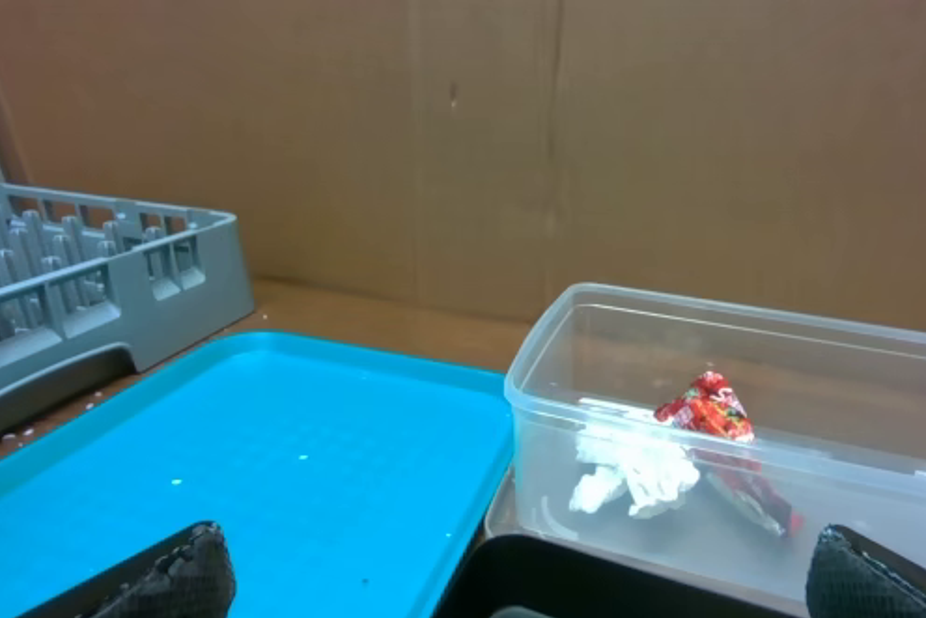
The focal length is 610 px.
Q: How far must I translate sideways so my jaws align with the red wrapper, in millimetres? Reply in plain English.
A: From here, 130 millimetres right.
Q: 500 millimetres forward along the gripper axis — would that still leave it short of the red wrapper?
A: no
